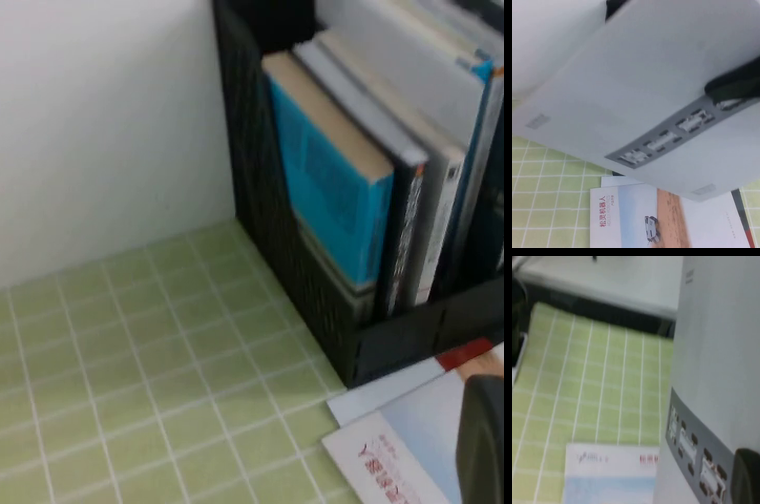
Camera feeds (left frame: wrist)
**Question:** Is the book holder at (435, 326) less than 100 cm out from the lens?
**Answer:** Yes

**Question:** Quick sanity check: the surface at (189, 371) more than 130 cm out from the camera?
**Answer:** No

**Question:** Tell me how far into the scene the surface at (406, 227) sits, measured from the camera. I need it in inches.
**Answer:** 17.1 in

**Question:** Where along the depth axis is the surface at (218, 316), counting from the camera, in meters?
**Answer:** 0.625 m

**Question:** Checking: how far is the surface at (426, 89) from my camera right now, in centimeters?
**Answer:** 42.7 cm

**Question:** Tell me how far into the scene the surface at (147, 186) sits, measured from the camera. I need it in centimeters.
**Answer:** 64.7 cm

